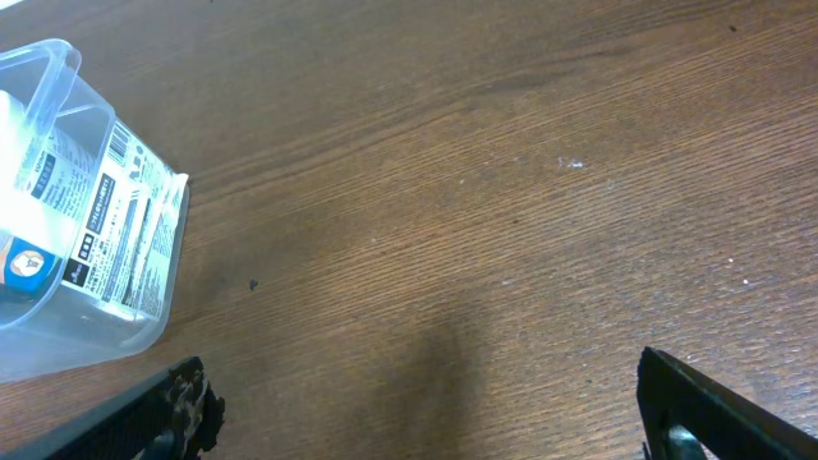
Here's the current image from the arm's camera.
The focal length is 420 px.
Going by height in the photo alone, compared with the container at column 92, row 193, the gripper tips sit lower.
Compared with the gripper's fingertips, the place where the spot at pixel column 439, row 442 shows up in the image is lower.
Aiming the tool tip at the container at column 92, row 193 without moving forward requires 5.4in left and 0.4in up.
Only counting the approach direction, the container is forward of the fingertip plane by 3.9in.
